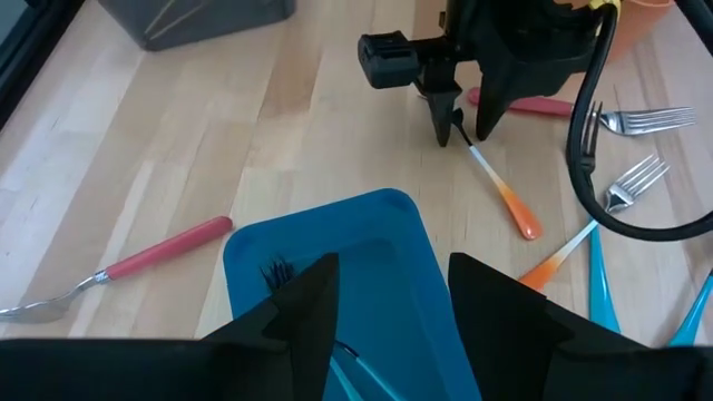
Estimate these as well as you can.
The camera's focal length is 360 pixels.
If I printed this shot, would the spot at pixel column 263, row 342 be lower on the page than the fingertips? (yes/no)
Yes.
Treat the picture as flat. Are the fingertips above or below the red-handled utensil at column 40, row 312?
The fingertips appear above the red-handled utensil at column 40, row 312 in the picture.
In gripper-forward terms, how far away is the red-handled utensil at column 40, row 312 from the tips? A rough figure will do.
The red-handled utensil at column 40, row 312 is 0.13 m ahead.
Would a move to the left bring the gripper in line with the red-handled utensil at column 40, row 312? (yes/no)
yes
